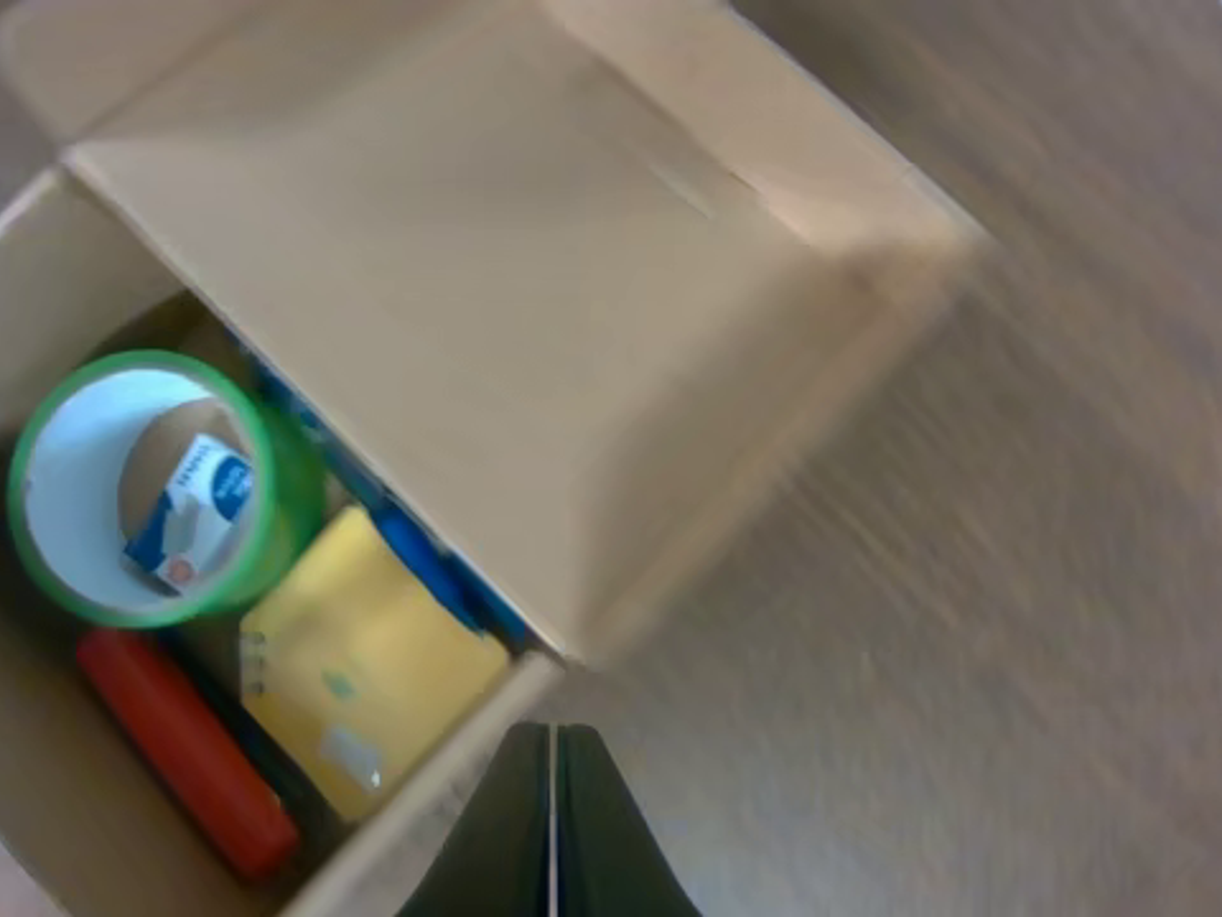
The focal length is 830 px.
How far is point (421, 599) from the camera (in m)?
0.29
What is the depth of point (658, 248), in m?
0.23
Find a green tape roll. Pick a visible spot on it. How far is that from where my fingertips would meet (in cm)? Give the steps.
Where the fingertips would meet: at (555, 759), depth ≈ 9.5 cm
Green tape roll: at (115, 396), depth ≈ 28.0 cm
Ahead = object depth - fingertip depth = 28.0 - 9.5 = 18.5 cm
Right of the fingertips ≈ -15.0 cm
Down from the fingertips ≈ -5.5 cm
Distance = √(ahead² + right² + down²) = √(18.5² + (-15.0)² + (-5.5)²) = 24.4 cm
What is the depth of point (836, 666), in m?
0.29
